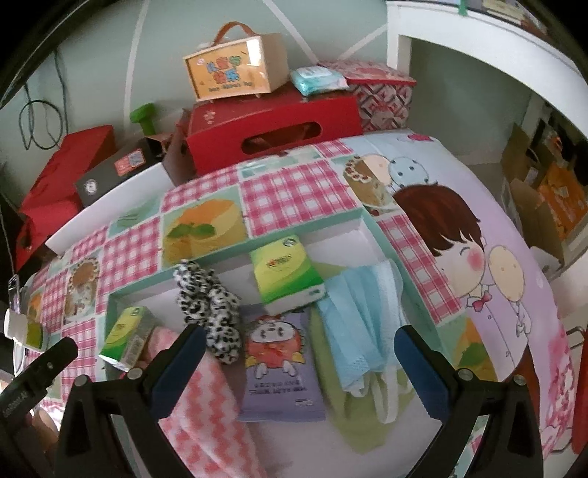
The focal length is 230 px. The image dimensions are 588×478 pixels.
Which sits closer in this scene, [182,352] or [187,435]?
[182,352]

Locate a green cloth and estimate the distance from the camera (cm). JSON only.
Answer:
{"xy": [331, 386], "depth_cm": 14.2}

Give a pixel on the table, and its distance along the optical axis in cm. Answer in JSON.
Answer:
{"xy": [478, 257], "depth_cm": 18.6}

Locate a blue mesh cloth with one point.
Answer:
(360, 324)

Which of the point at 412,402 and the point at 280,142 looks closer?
the point at 412,402

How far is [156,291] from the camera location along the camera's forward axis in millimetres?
206

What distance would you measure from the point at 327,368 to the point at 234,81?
0.512 metres

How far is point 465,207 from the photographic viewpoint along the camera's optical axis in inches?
8.65

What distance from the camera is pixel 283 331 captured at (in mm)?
161

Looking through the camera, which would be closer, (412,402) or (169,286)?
(412,402)

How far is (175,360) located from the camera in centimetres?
7.4

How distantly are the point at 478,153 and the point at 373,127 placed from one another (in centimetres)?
92.2

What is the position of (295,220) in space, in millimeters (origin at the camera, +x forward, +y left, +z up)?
(246, 3, 43)

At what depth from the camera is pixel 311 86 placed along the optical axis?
0.338 metres

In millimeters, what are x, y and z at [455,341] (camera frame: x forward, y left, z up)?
(155, -140, -73)

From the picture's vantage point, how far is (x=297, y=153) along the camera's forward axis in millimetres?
310

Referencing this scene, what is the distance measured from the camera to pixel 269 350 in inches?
6.05

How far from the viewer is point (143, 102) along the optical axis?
1.274 feet

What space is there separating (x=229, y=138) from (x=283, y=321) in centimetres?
33.2

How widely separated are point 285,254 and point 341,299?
0.194 ft

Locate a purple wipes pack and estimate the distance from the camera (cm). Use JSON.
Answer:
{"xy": [279, 368], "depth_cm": 14.8}
